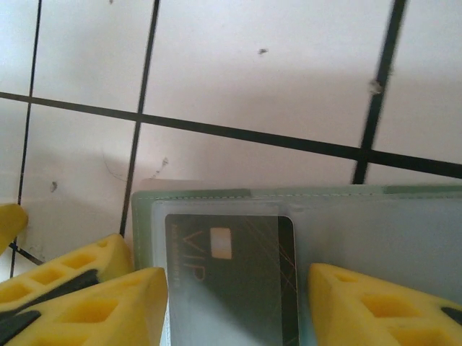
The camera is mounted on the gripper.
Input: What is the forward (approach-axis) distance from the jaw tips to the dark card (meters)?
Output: 0.009 m
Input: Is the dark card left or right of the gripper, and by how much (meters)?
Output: left 0.002 m
